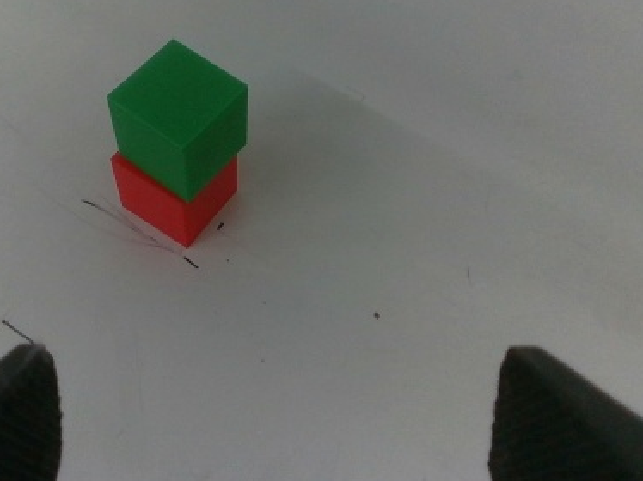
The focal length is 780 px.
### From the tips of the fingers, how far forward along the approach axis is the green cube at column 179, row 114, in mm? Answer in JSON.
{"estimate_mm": 259}

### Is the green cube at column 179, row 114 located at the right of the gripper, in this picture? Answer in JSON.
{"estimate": false}

